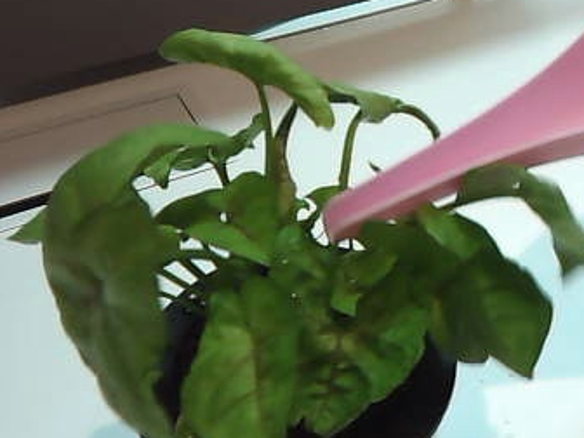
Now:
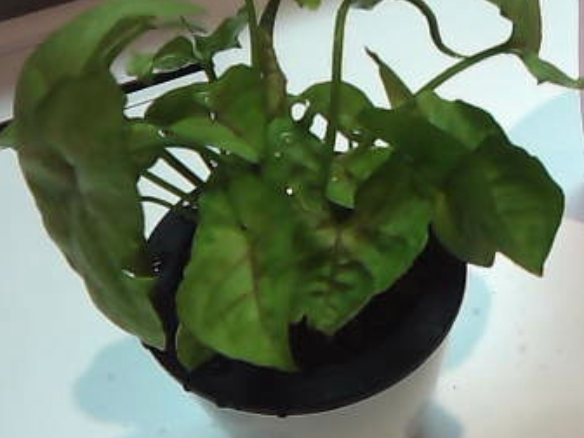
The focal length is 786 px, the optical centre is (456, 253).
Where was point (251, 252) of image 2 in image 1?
[255, 352]
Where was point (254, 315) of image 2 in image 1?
[255, 415]
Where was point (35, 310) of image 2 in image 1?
[29, 391]
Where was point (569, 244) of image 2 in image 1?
[555, 335]
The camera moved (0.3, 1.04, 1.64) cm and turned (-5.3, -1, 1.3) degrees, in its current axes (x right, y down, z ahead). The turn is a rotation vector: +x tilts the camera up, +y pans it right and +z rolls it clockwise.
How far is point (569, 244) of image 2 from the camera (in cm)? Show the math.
Match in image 1: (555, 335)
Lens distortion: small
Corrected for the turn = (555, 335) rotated by (5.3, 1, -1.3) degrees = (569, 260)
Shift in y = 260 - 244 = 16 px
Pixels from centre = 260 - 253 = 7 px
Depth = (focal length · move down - pixels from centre · move ahead) / shift = (786 · 1.04 - 7 · 1.64) / 16 = (817.44 - 11.48) / 16 = 805.96 / 16 = 50.4 cm
